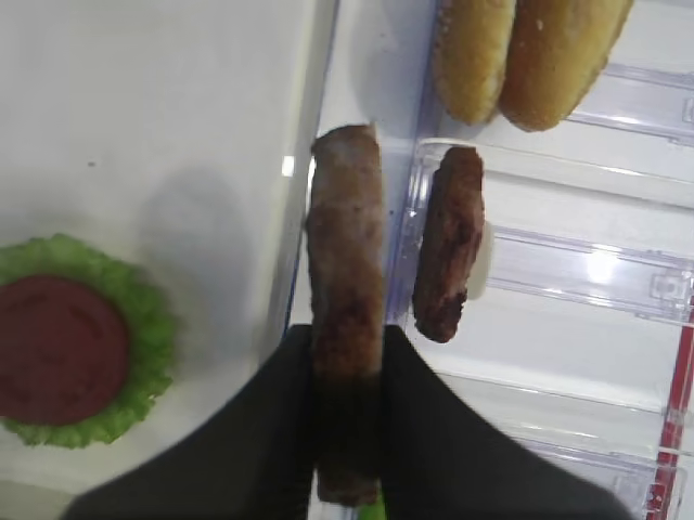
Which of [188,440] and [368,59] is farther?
[368,59]

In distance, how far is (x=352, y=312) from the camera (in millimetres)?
96

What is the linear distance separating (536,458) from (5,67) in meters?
0.34

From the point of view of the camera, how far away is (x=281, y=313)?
304mm

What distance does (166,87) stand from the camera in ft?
0.98

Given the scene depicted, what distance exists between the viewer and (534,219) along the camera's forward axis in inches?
11.85

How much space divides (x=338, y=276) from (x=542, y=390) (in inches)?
9.81

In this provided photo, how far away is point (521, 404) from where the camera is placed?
0.30 meters

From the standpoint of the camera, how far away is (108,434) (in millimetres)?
290

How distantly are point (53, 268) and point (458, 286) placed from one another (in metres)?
0.21

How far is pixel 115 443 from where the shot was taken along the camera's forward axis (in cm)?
30.9

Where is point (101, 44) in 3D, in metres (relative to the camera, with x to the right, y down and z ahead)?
(-0.138, -0.111, 0.297)

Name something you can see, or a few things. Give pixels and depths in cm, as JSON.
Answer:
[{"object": "patty", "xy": [345, 286], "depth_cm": 9.6}]

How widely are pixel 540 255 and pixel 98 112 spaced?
0.26 metres

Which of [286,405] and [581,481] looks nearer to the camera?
[581,481]

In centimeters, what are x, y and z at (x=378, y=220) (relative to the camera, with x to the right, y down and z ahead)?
(0.5, -0.4, 9.8)

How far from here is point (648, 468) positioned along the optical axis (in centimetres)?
30.4

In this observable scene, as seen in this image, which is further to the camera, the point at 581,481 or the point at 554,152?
the point at 554,152
